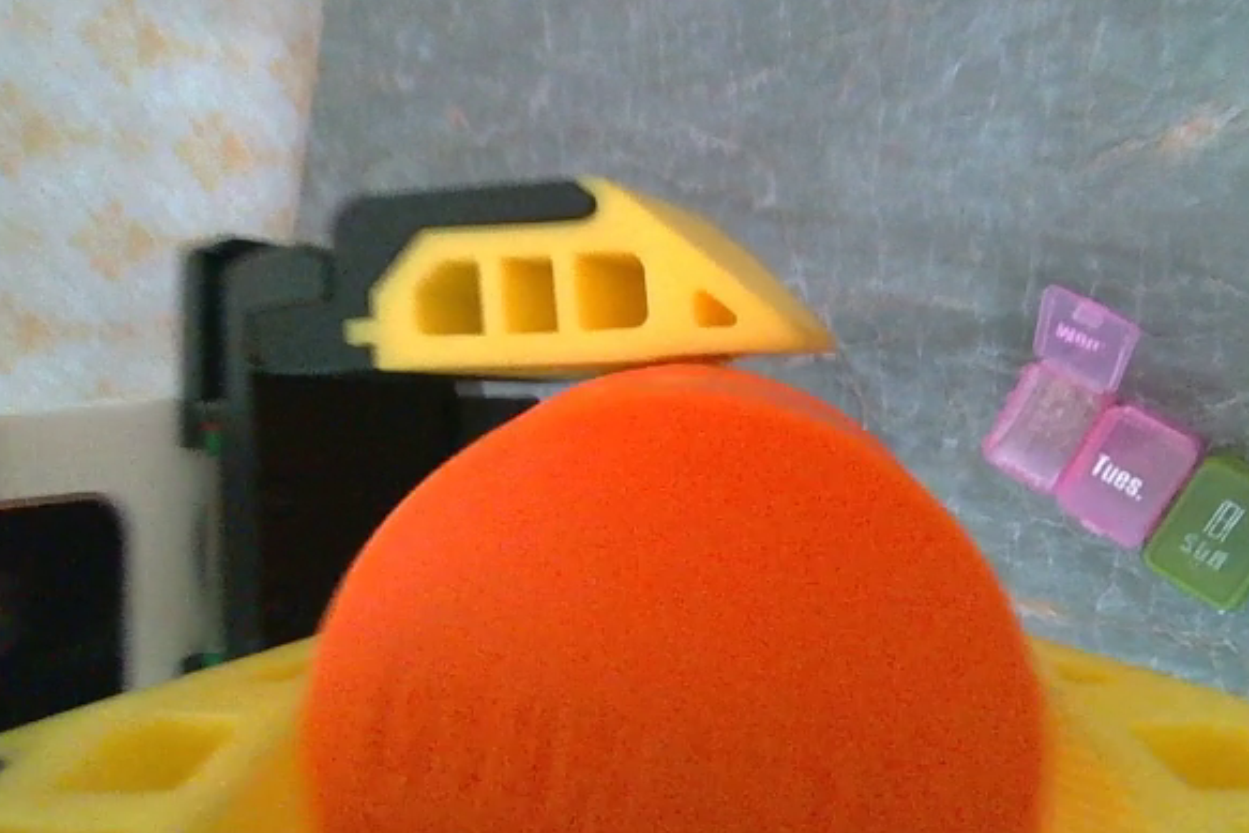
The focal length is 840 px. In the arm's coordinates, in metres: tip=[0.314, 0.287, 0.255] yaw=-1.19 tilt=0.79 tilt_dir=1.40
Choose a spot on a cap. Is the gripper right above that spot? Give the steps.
Cap: at (673, 619)
Spot straight below the gripper: (1135, 431)
Offset right in the picture ≈ 0.020 m (measured parallel to the ground, though from here the point appears left of the landing spot)
Offset up in the picture ≈ 0.019 m (measured parallel to the ground, though from here the point appears below the landing spot)
Picture right, in the arm's axes = (cos(yaw), sin(yaw)) = (cos(-1.19), sin(-1.19)) = (0.372, -0.928)
Picture up, in the arm's axes = (-sin(yaw), cos(yaw)) = (0.928, 0.372)
Move = offset right × picture right + offset up × picture up = 0.020 × (0.372, -0.928) + 0.019 × (0.928, 0.372) = (0.025, -0.011) m
New position = tip + move = (0.314, 0.287) + (0.025, -0.011) = (0.339, 0.276) m
Length of the move = √(0.025² + (-0.011)²) = 0.027 m
Lined up (within 0.02 m)? 0.027 ≥ 0.02, so no
